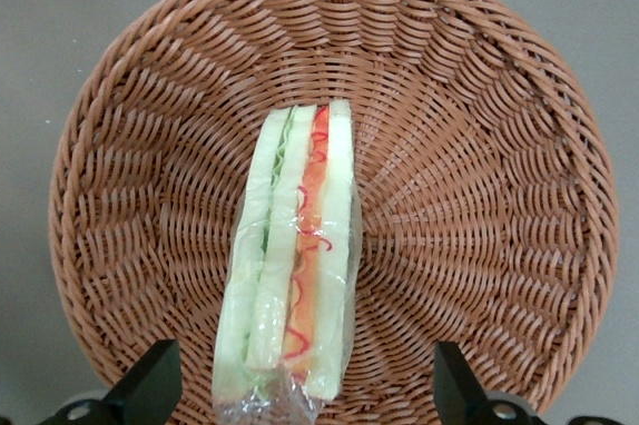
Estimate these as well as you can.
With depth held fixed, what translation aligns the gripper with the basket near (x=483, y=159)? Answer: 95 mm right, 66 mm up
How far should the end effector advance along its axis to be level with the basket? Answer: Roughly 99 mm
